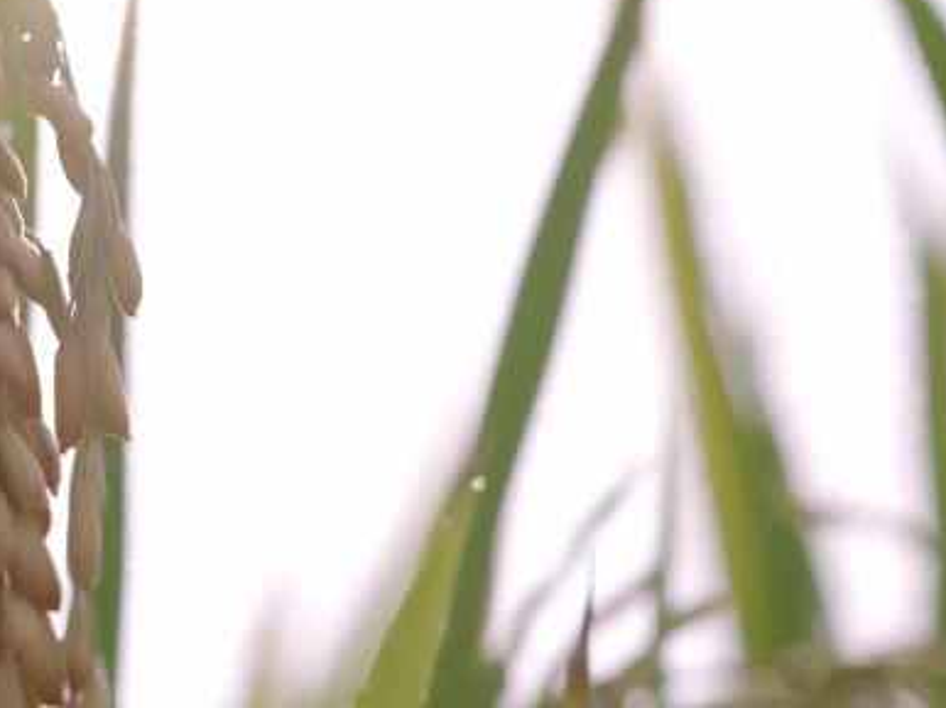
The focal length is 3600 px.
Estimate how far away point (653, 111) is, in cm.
38.5
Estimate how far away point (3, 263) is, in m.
0.222
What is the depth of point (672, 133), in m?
0.384
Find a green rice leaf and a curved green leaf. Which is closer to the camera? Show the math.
Green rice leaf: at (118, 334), depth ≈ 28.8 cm
Curved green leaf: at (734, 447), depth ≈ 36.3 cm
Depths: 28.8 < 36.3
Closer to the camera: green rice leaf
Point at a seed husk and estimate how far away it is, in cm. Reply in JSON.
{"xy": [69, 390], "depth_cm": 22.2}
